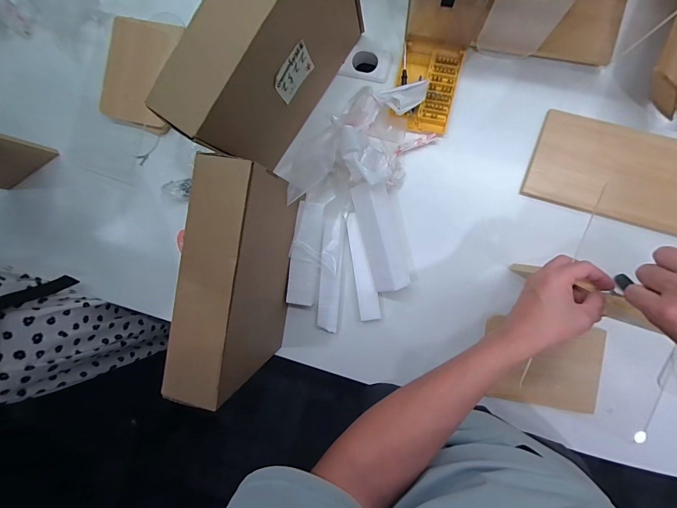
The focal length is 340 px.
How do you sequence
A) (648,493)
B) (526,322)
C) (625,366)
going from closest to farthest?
1. (526,322)
2. (625,366)
3. (648,493)

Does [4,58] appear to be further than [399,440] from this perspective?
Yes

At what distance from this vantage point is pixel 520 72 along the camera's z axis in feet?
1.993

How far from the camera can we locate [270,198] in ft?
1.631

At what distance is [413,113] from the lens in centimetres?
62.3

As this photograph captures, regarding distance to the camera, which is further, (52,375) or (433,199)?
(52,375)

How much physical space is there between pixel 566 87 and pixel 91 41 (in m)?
0.936

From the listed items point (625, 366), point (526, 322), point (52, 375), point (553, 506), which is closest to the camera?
point (553, 506)

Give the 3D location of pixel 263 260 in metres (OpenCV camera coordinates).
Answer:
(-0.115, 0.009, 0.514)

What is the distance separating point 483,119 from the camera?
62.5cm

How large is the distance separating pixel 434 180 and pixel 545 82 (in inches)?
9.93

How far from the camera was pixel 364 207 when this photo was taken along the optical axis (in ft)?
2.040

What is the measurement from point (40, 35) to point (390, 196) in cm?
82.5

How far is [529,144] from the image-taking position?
611 millimetres

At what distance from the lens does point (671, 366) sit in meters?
0.595

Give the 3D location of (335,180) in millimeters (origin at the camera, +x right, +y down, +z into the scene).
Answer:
(-6, -142, 653)

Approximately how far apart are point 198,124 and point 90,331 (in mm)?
620

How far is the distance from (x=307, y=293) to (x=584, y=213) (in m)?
0.526

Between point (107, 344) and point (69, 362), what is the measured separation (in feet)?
0.269

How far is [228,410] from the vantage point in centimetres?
140.1

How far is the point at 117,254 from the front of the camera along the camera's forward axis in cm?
78.0

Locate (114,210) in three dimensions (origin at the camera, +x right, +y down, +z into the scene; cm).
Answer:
(-50.3, -9.6, 75.4)

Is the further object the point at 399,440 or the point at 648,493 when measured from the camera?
the point at 648,493
